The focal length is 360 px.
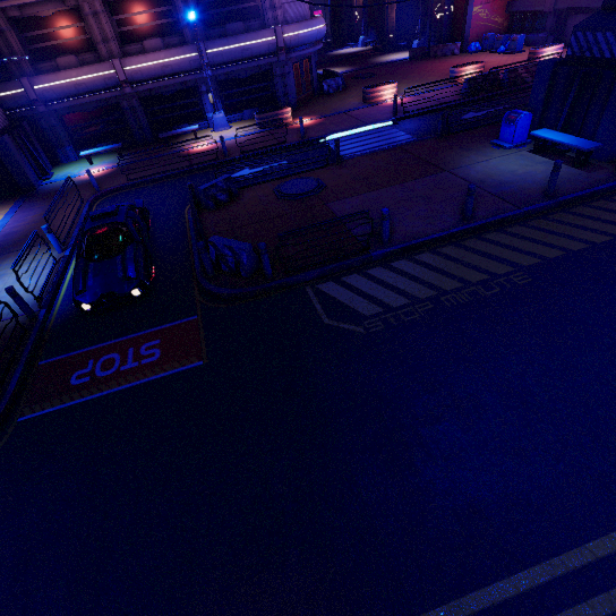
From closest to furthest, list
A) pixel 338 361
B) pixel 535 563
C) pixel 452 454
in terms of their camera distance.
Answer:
pixel 535 563 → pixel 452 454 → pixel 338 361

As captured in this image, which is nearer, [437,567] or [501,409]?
[437,567]

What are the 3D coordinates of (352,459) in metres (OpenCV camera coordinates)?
(0.75, 2.59, 6.15)

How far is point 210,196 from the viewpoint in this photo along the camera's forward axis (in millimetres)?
14199

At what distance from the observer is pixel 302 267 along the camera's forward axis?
1036 centimetres

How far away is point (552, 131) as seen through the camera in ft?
45.4

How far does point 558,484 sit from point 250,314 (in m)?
7.03

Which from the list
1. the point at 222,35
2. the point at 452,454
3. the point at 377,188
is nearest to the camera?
the point at 452,454

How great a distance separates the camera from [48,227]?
501 inches

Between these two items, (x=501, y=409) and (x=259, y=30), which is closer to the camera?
(x=501, y=409)

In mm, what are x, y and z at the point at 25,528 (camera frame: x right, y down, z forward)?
(-4772, 3723, 5886)

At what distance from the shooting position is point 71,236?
1434cm

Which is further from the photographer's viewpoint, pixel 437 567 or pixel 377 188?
pixel 377 188

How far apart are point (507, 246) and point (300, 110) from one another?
2014 centimetres

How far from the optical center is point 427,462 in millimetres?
5966

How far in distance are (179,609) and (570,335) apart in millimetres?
8456

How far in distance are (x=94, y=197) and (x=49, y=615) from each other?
17380mm

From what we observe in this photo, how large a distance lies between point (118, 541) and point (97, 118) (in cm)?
2582

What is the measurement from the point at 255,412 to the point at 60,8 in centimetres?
2553

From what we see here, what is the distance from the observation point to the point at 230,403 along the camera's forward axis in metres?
7.34

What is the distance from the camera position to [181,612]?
4.79 metres

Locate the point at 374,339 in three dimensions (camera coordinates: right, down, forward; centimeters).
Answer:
(148, 72, 823)

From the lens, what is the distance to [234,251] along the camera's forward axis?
33.6 ft
